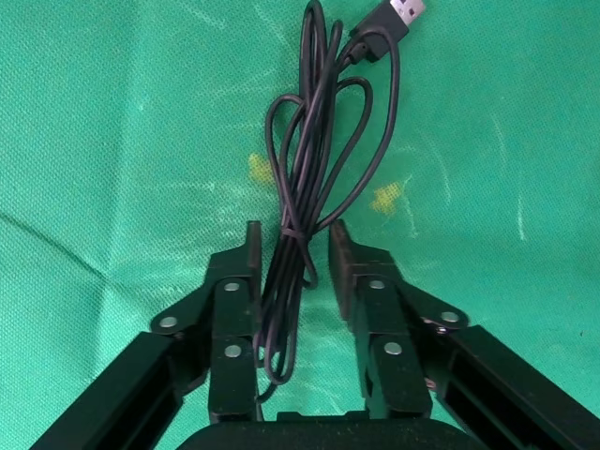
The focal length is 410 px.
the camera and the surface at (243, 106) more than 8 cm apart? Yes
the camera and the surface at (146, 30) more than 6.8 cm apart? Yes
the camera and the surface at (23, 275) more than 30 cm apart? No
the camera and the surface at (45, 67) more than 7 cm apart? Yes
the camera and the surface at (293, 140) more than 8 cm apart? Yes
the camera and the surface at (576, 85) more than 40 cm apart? No
